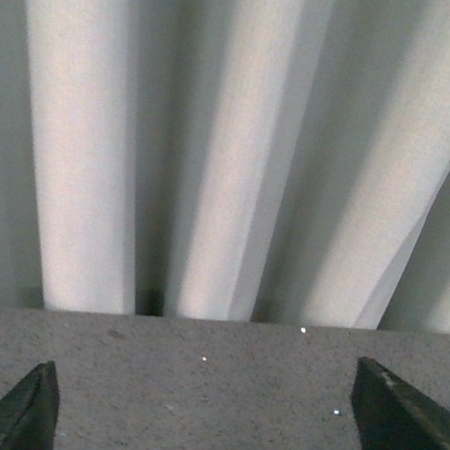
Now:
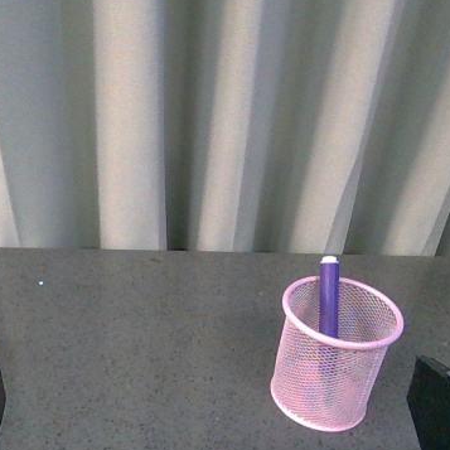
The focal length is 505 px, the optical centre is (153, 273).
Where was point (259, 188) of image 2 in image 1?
[270, 240]
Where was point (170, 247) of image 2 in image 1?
[140, 309]
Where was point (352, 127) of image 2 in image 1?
[420, 170]
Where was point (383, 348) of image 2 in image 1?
out of view
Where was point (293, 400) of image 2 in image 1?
out of view
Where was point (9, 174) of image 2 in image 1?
out of view
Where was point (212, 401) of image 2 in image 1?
out of view
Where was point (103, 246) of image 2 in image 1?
[46, 303]
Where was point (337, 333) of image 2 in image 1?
out of view
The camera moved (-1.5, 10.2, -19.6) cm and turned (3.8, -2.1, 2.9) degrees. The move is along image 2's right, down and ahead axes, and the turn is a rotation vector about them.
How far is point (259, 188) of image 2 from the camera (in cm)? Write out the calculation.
In image 1: (270, 240)
Lens distortion: small
Without the rotation = (270, 240) rotated by (-3.8, 2.1, -2.9) degrees = (288, 267)
Disparity in y = 267 - 188 = 79 px
Pixels from centre = 267 - 273 = -6 px
Depth = (focal length · move down - pixels from centre · move ahead) / disparity = (505 · 10.2 - (-6) · (-19.6)) / 79 = (5151 - 117.6) / 79 = 5033.4 / 79 = 63.7 cm
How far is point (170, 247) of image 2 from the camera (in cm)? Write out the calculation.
In image 1: (140, 309)
Lens distortion: small
Without the rotation = (140, 309) rotated by (-3.8, 2.1, -2.9) degrees = (161, 343)
Disparity in y = 343 - 247 = 96 px
Pixels from centre = 343 - 273 = 70 px
Depth = (focal length · move down - pixels from centre · move ahead) / disparity = (505 · 10.2 - 70 · (-19.6)) / 96 = (5151 - (-1372)) / 96 = 6523 / 96 = 67.9 cm
